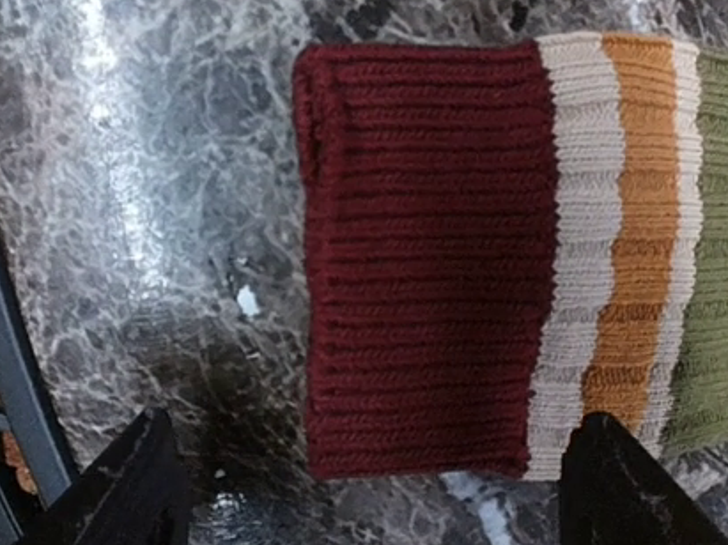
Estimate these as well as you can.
How far from the tips of my gripper is the striped sock (mm)? Write numbers in words.
Answer: Seventy millimetres.
